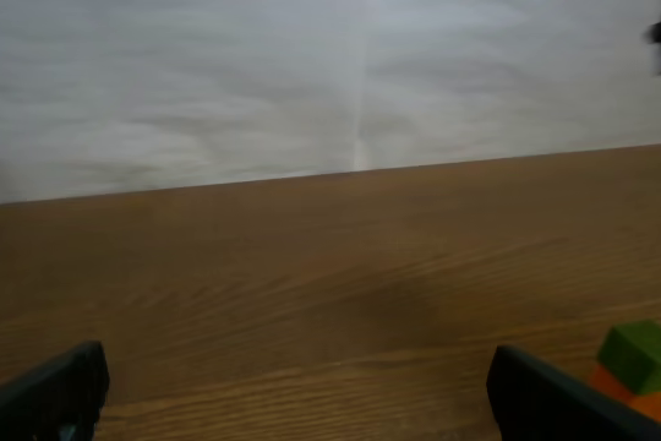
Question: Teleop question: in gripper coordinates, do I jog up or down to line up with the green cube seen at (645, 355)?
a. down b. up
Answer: a

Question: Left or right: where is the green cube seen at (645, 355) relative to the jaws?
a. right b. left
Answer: a

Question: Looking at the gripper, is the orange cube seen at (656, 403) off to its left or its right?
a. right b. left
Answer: a

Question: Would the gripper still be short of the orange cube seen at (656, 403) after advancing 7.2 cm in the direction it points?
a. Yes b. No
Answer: a

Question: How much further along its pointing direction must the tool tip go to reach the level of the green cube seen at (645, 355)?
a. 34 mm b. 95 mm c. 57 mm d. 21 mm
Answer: b

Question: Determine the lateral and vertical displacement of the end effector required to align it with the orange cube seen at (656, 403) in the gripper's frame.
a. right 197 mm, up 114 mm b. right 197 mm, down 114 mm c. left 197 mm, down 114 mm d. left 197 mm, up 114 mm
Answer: b

